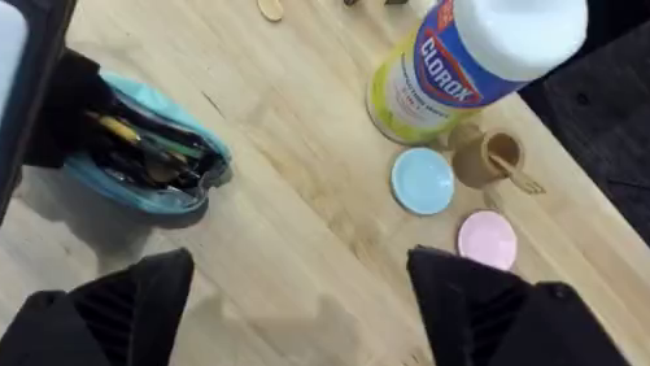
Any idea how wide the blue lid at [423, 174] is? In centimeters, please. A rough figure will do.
7 cm.
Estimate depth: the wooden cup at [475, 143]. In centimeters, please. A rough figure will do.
54 cm.
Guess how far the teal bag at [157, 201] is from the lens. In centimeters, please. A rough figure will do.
42 cm.
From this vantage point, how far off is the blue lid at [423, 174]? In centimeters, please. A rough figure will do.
56 cm.
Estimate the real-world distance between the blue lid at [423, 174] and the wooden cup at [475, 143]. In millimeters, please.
67 mm.
